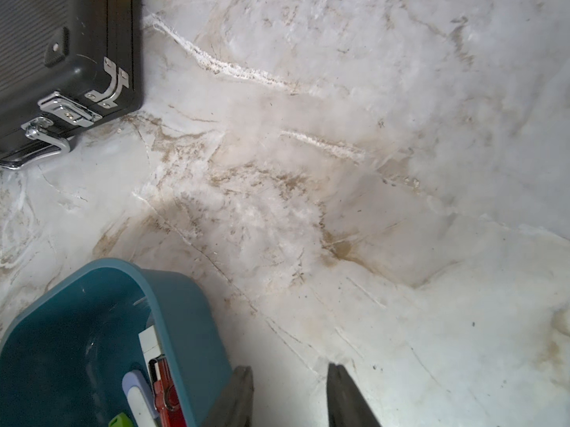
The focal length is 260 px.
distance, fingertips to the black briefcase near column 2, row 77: 345mm.
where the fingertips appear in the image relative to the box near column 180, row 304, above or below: Below.
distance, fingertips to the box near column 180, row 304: 107mm.
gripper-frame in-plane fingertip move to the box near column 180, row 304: 74mm to the left, then 31mm down.
